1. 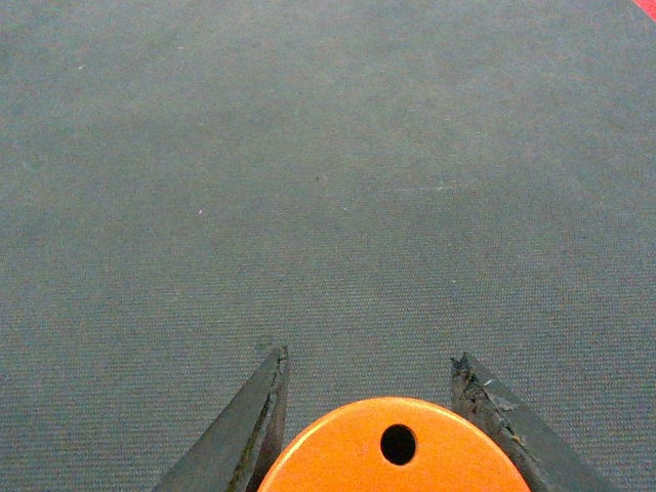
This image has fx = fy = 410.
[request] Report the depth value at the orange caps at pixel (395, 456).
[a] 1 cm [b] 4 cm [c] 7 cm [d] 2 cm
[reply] [c] 7 cm
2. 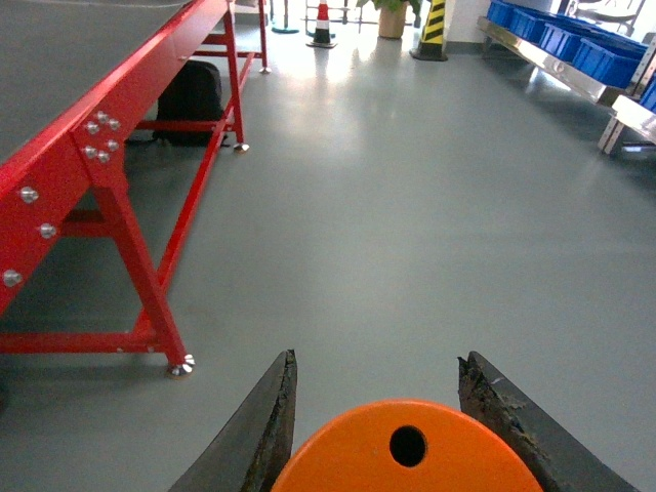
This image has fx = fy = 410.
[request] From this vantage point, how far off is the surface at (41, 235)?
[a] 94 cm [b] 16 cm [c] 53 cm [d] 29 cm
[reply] [c] 53 cm
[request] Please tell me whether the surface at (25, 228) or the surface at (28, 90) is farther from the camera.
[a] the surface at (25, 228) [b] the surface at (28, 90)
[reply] [b] the surface at (28, 90)
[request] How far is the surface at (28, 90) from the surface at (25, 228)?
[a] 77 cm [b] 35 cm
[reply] [b] 35 cm
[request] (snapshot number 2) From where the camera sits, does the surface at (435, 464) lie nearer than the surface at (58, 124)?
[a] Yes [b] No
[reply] [a] Yes
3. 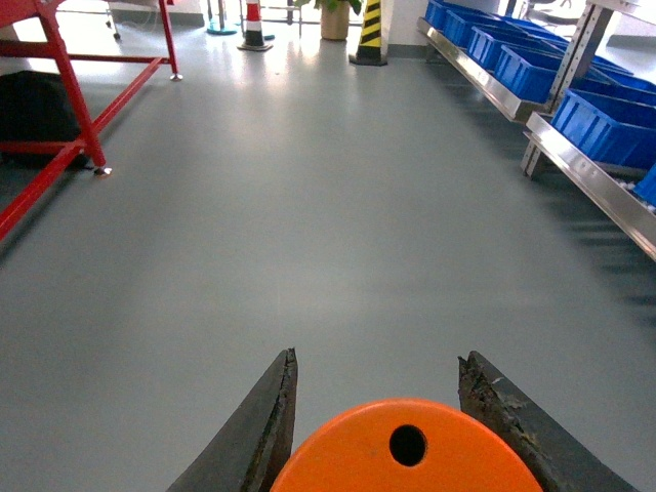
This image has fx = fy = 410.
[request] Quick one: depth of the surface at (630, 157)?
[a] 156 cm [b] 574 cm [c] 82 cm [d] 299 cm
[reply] [a] 156 cm
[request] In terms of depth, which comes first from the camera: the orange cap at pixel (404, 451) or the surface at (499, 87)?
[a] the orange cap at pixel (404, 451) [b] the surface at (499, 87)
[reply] [a] the orange cap at pixel (404, 451)
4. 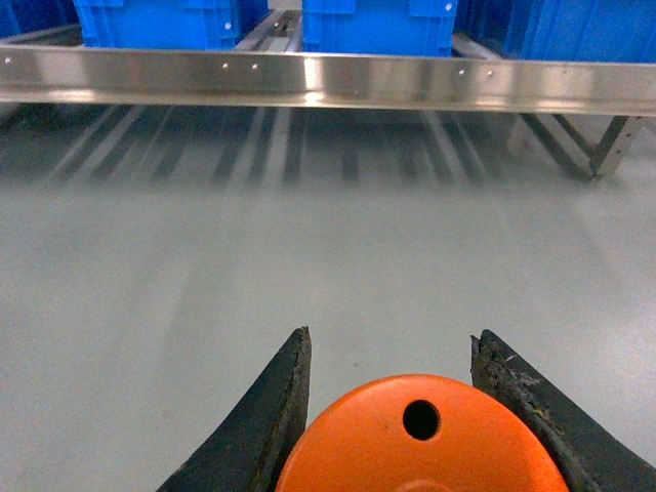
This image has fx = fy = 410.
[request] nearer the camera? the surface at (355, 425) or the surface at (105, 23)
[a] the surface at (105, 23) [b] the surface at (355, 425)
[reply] [b] the surface at (355, 425)
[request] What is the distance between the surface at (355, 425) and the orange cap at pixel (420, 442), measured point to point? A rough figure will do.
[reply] 1 cm
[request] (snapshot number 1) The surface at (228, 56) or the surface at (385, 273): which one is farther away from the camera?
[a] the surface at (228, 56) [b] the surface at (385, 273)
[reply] [a] the surface at (228, 56)
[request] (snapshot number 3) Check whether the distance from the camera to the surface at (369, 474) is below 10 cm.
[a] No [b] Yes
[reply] [b] Yes
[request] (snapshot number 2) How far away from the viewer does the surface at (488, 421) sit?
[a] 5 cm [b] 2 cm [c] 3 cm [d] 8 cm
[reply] [d] 8 cm
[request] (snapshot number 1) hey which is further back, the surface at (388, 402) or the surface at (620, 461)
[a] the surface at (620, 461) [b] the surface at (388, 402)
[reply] [a] the surface at (620, 461)
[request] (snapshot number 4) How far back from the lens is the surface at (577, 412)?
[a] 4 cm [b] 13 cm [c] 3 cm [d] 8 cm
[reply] [d] 8 cm
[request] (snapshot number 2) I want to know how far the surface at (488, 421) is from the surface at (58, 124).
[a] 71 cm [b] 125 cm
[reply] [a] 71 cm
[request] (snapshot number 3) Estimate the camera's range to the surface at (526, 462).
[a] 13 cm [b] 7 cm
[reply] [b] 7 cm
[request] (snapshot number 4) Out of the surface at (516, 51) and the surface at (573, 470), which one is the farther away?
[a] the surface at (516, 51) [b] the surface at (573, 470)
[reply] [a] the surface at (516, 51)
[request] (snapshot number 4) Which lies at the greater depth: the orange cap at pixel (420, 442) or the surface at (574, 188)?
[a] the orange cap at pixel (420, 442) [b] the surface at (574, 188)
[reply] [b] the surface at (574, 188)
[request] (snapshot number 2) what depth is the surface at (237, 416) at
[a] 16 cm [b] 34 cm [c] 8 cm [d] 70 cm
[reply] [c] 8 cm
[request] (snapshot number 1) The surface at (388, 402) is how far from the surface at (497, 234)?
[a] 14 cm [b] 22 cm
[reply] [b] 22 cm
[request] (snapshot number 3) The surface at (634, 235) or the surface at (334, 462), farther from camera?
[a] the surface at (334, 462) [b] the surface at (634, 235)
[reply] [b] the surface at (634, 235)
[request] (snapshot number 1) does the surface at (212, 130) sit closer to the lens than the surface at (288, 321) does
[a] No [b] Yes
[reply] [a] No
